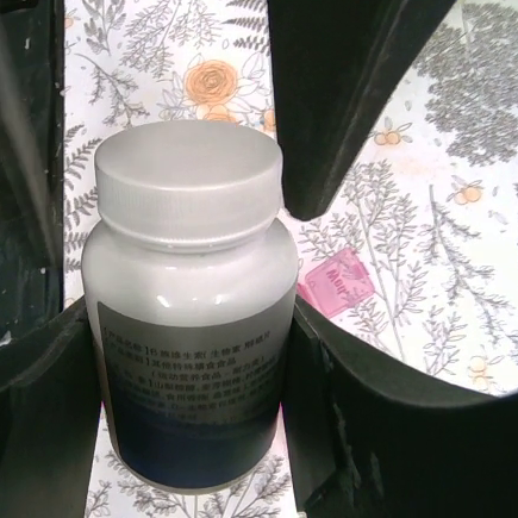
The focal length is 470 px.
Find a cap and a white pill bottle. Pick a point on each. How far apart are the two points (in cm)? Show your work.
Cap: at (180, 183), depth: about 8.4 cm
White pill bottle: at (191, 259), depth: about 9.0 cm
Offset across the image: about 1.4 cm
Depth offset = 9.0 - 8.4 = 0.6 cm
Total distance = sqrt(offset across the image^2 + depth offset^2) = sqrt(1.4^2 + 0.6^2) = 1.5 cm
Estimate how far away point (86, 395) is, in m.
0.11
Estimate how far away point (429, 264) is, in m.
0.28
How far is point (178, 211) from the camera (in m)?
0.08
